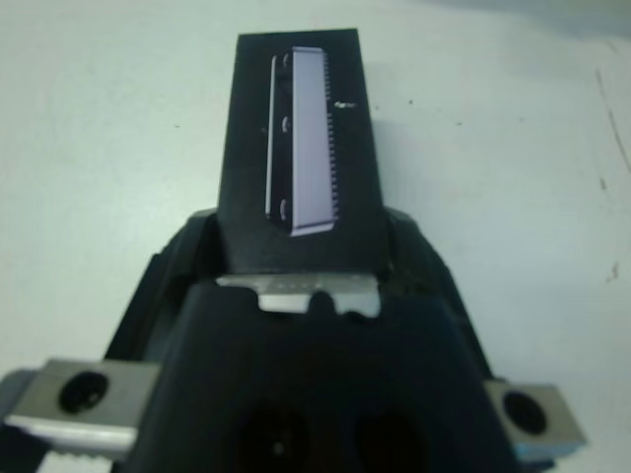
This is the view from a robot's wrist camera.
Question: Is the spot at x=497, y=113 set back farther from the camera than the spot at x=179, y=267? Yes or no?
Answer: Yes.

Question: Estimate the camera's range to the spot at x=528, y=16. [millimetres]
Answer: 190

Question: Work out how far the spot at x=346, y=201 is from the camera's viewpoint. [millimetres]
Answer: 98

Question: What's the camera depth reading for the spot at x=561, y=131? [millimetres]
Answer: 171

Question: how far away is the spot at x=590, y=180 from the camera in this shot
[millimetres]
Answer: 163

